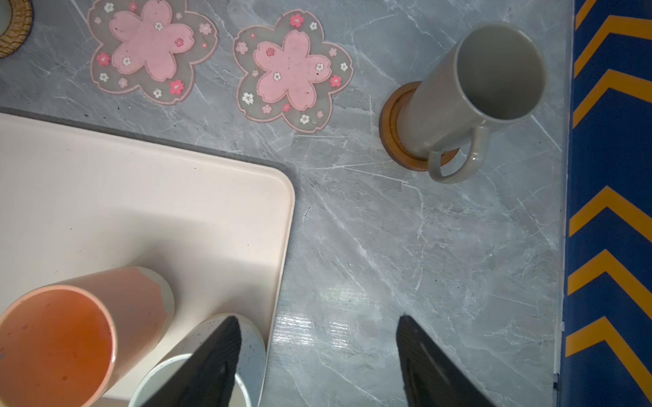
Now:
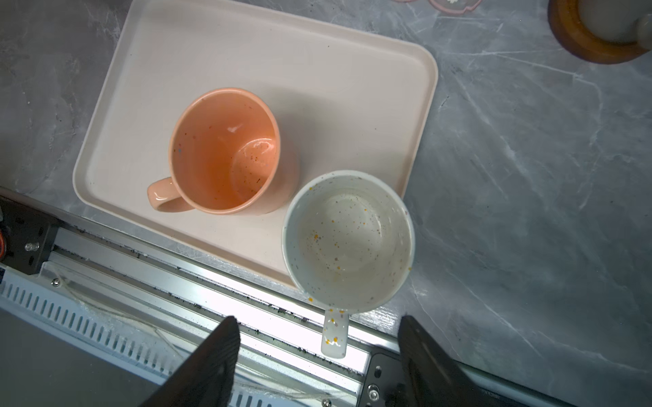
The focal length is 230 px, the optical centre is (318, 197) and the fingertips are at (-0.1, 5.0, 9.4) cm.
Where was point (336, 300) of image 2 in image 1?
out of view
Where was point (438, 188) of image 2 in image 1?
[309, 290]
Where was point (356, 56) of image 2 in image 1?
[222, 176]
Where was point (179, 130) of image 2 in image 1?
[2, 331]
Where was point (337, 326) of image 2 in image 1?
out of view
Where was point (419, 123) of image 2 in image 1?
[285, 236]
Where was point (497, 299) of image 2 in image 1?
[364, 379]
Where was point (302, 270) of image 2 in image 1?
out of view
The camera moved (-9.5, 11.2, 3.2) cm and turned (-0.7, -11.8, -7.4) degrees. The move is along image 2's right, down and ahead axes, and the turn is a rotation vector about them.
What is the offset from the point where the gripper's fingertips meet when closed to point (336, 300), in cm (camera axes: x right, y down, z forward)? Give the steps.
Same point in image 1: out of view, so can't triangulate
Depth by eye ~ 15.9 cm
Right of the camera ~ 1.2 cm
Down from the camera ~ 6.8 cm
Offset = (right, down, depth) - fingertips = (1.2, 6.8, 15.9) - (-0.1, 5.0, 9.4) = (1.3, 1.8, 6.5) cm
If I closed now, would that point be between the fingertips? no
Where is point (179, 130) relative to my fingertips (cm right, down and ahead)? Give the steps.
Same point in image 1: (2, 331)
Lens distortion: small, but non-square pixels can throw off triangulation
Depth by eye ~ 17.8 cm
Right of the camera ~ -10.7 cm
Down from the camera ~ -4.8 cm
Offset = (right, down, depth) - fingertips = (-10.7, -4.8, 17.8) - (-0.1, 5.0, 9.4) = (-10.6, -9.8, 8.4) cm
If I closed now, would that point be between the fingertips? no
